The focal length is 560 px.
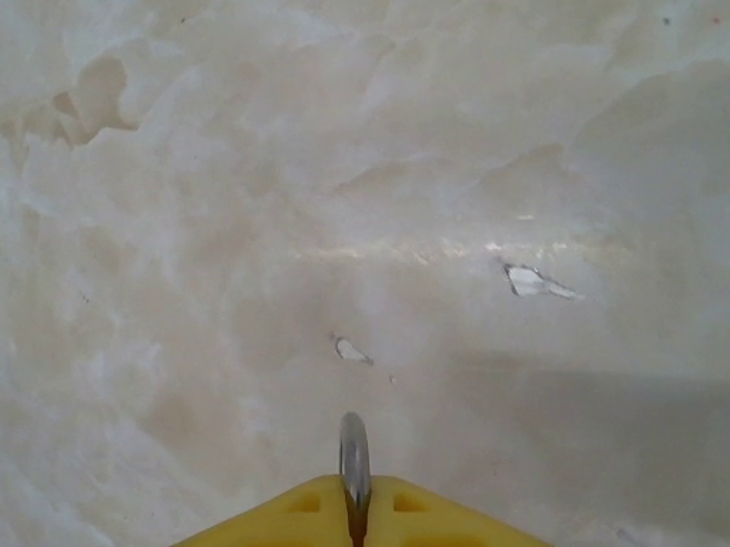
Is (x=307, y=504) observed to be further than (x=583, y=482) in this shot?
No

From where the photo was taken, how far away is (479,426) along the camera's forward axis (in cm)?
13.9

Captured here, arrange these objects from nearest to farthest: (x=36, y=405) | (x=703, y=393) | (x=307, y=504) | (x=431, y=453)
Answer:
(x=307, y=504) < (x=703, y=393) < (x=431, y=453) < (x=36, y=405)

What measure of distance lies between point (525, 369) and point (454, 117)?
0.063 m

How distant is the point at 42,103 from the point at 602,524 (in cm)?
22.9

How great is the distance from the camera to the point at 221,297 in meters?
0.175

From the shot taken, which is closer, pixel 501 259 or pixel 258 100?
pixel 501 259

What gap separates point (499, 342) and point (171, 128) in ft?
0.397

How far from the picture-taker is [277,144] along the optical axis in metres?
0.161

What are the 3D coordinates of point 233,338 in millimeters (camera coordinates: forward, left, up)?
(174, 41, -20)

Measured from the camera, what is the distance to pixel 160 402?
0.192m

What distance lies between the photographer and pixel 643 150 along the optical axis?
11.9 cm

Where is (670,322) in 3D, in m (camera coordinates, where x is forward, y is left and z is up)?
(0.119, -0.064, -0.010)

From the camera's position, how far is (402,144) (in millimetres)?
143

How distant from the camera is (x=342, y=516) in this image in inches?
2.95

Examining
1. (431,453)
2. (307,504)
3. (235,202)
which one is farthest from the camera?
(235,202)

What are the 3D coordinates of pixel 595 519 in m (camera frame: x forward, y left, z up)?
(0.128, -0.053, -0.057)

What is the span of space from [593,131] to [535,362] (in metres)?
0.053

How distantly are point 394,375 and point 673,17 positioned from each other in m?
0.101

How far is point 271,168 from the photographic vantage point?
162 millimetres

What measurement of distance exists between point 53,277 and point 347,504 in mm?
183

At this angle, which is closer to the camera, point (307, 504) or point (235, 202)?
point (307, 504)

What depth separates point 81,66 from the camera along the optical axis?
19.6 centimetres
